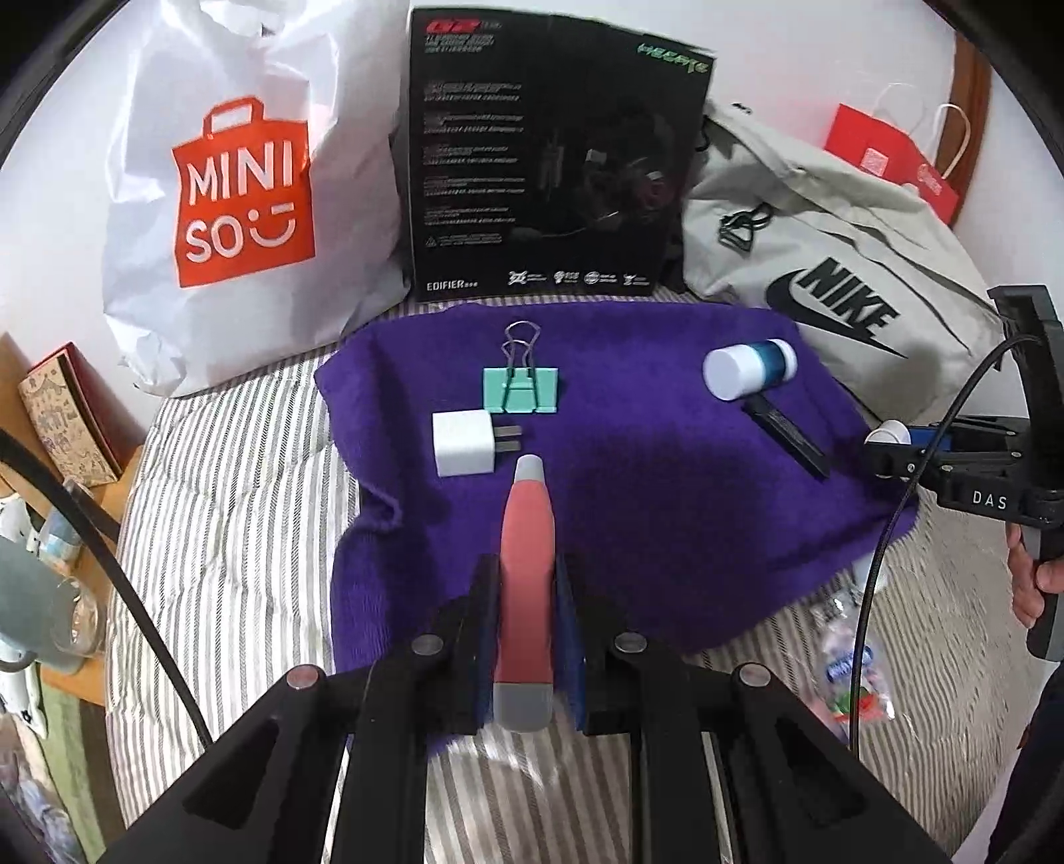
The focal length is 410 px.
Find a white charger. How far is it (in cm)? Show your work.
Position in the image: (463, 442)
Opposite edges: (474, 409), (480, 473)
Apparent size = sqrt((480 - 474)^2 + (473 - 409)^2) = 64 px
True size: about 3.2 cm
Distance = focal length * true size / apparent size = 410 * 3.2 / 64 = 20.5 cm
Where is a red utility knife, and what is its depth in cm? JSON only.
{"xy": [527, 571], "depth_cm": 11.4}
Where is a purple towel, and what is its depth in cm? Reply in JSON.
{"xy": [652, 505], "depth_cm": 21.0}
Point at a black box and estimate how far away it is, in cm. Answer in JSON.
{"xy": [546, 173], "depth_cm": 23.4}
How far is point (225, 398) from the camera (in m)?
0.237
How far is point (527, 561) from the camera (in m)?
0.116
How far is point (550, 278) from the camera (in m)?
0.311
